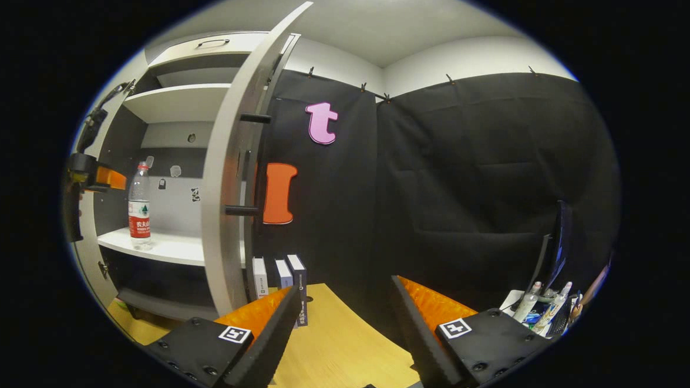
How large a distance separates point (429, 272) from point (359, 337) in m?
0.532

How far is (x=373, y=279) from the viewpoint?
3.549ft

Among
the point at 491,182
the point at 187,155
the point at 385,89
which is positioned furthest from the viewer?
the point at 385,89

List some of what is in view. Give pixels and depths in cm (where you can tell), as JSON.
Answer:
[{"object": "bottle", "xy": [138, 207]}, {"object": "wooden table", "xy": [339, 347], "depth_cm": 42.4}]

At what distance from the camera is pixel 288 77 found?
2.930ft

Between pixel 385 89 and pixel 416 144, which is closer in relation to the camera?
pixel 416 144

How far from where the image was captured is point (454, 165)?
0.811 metres

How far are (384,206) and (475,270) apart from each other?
65.6cm

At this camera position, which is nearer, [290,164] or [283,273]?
[283,273]

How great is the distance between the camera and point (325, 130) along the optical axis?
0.996 m

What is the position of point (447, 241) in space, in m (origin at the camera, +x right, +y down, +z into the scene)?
(0.501, 0.255, 0.795)

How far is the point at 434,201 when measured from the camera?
2.878 ft

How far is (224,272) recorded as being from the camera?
120mm

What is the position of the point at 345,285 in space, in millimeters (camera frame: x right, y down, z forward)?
(3, 633, 1027)

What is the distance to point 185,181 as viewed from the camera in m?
0.501

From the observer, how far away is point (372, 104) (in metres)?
1.187

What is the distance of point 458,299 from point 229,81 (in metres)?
1.485

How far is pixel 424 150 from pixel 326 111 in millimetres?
609
